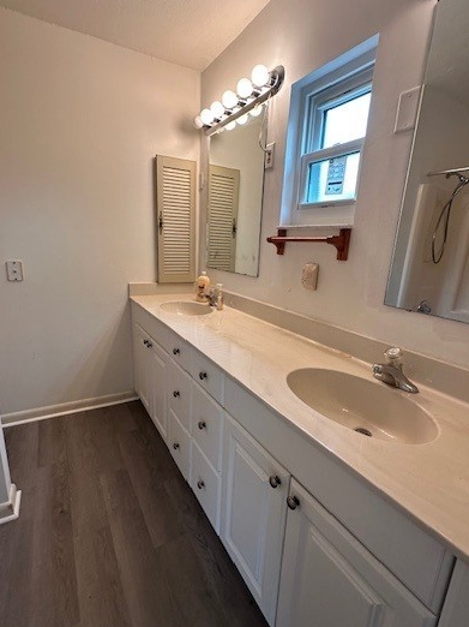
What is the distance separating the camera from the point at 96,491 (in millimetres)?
1461

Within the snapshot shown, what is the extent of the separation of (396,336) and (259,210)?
952mm

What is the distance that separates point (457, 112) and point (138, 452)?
2.01 metres

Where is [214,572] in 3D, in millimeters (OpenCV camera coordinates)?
(-76, 971, 1116)

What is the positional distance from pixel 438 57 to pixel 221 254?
1.35 meters

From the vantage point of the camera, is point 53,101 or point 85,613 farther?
point 53,101

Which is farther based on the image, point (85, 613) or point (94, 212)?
point (94, 212)

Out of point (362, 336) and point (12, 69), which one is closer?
point (362, 336)

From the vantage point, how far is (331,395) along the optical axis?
105 cm

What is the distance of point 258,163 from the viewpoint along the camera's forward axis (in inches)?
64.1

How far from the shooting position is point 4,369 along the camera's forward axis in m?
1.89

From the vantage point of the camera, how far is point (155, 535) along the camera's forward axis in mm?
1252

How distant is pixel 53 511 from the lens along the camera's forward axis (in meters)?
1.35

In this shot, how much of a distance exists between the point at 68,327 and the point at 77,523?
117cm

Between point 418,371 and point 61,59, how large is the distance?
7.67 ft

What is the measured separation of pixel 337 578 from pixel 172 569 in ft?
2.54

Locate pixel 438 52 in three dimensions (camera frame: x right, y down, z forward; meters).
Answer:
(0.58, -0.74, 0.90)

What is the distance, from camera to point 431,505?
495 millimetres

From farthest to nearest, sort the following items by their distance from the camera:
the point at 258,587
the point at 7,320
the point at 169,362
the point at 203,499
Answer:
1. the point at 7,320
2. the point at 169,362
3. the point at 203,499
4. the point at 258,587

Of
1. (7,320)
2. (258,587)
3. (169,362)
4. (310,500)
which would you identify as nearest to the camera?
(310,500)

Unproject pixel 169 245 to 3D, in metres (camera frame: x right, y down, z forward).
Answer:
(-0.46, -0.48, 2.19)

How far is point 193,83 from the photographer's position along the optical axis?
6.86 feet

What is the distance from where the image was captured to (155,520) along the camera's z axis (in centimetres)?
132
